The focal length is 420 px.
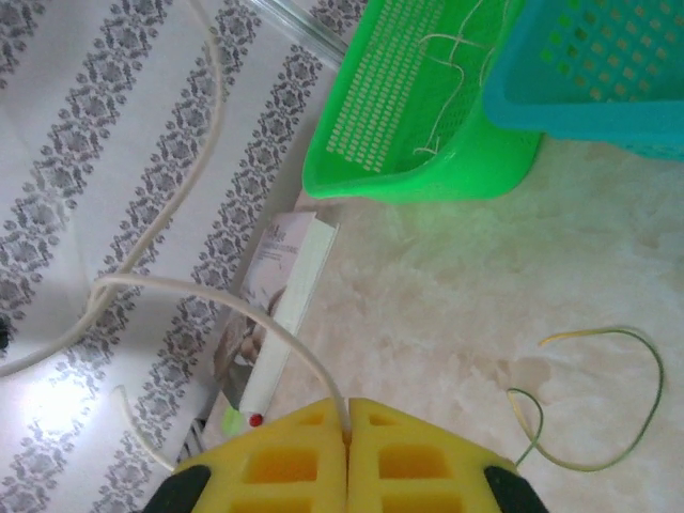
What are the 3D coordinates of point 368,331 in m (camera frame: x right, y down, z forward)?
(0.026, 0.072, 0.428)

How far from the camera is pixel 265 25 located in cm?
74.6

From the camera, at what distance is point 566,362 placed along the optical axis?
0.828 feet

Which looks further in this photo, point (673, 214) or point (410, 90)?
point (410, 90)

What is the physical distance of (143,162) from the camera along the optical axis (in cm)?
67.5

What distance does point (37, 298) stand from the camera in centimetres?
62.1

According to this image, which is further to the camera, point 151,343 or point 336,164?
point 151,343

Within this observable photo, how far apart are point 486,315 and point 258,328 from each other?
333 mm

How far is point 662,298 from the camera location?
22.4cm

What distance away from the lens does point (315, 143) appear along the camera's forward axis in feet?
1.553

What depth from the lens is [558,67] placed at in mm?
239

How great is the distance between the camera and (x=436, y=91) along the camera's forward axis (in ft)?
1.566

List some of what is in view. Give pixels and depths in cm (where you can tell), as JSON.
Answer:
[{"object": "green basket", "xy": [406, 176], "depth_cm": 29.2}, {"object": "yellow-green cable", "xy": [588, 333]}, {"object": "white cable", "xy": [139, 281]}]

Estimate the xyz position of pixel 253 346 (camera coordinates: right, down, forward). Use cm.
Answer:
(-11.5, 11.1, 54.6)

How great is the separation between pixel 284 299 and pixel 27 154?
0.436m

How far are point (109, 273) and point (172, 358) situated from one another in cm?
17.8

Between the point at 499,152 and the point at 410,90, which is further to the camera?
the point at 410,90

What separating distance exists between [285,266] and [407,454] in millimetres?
497
